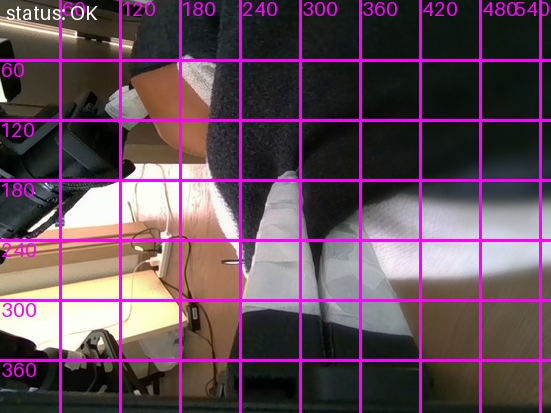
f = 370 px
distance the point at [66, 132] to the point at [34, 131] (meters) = 0.04
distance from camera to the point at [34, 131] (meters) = 0.31
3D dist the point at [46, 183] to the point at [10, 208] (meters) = 0.04
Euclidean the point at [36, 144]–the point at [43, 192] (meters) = 0.04
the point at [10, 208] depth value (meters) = 0.33
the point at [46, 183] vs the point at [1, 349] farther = point at [1, 349]
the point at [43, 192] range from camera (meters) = 0.33
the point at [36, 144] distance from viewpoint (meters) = 0.32
